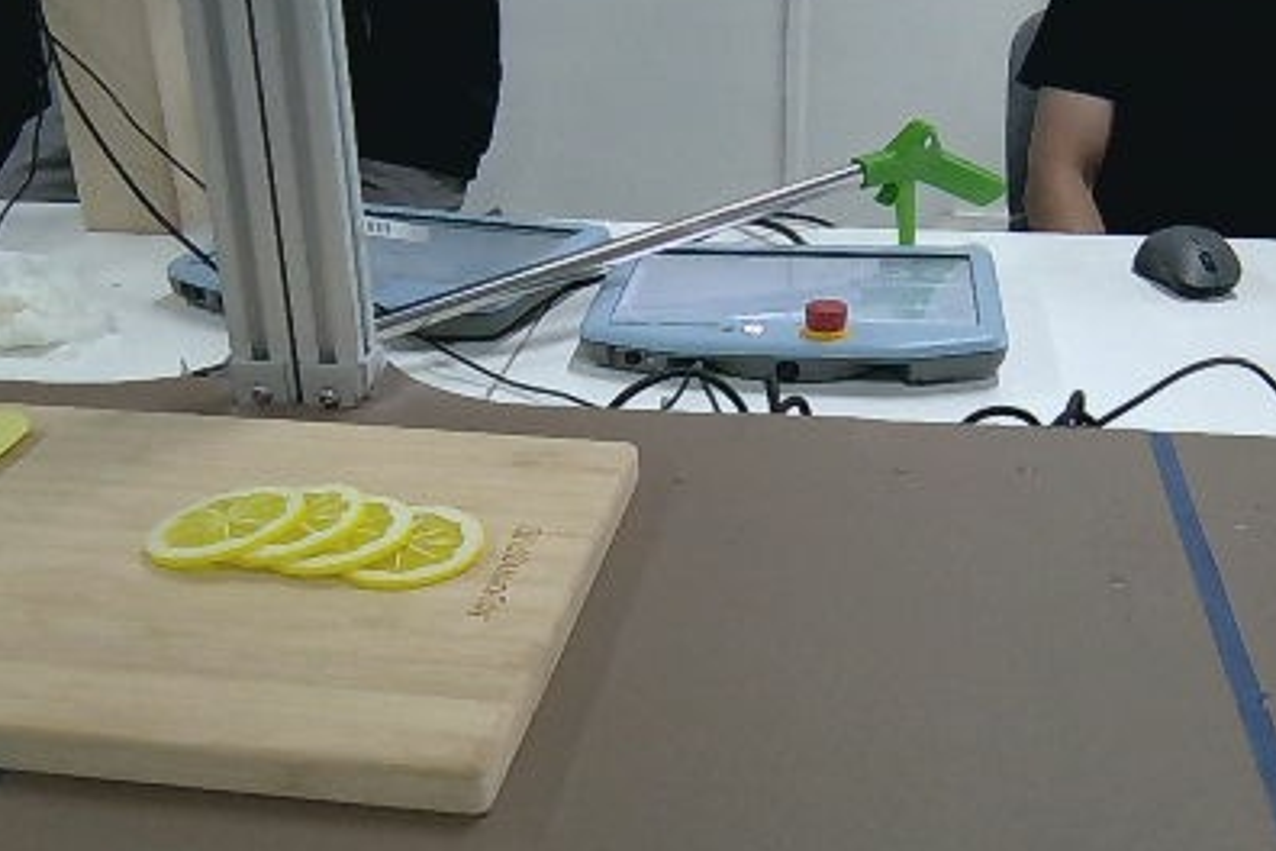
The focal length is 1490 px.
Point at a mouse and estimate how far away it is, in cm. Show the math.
Location: (1187, 262)
Edge pixels: (1135, 262), (1238, 262)
Span in pixels = 1238 - 1135 = 103 px
True span ≈ 8.1 cm
Depth = focal length × true span / span in pixels = 1490 × 8.1 / 103 = 117.2 cm
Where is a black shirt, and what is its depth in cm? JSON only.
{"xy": [1258, 59], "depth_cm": 159.2}
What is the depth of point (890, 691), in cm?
50.3
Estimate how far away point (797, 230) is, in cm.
126.2
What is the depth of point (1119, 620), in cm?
54.5
